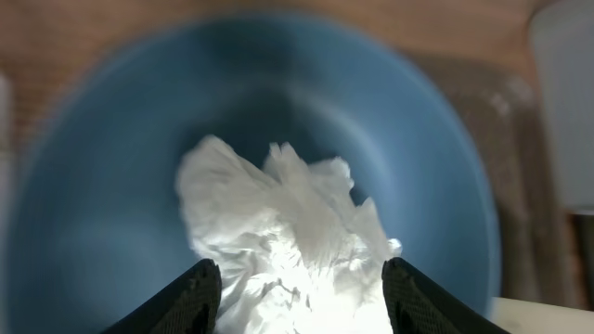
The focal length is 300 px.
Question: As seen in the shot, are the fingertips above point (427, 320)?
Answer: Yes.

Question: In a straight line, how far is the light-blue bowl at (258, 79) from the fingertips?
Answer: I'd put it at 103 mm.

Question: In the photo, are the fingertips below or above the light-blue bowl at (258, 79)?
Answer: In the photo, the fingertips are below the light-blue bowl at (258, 79).

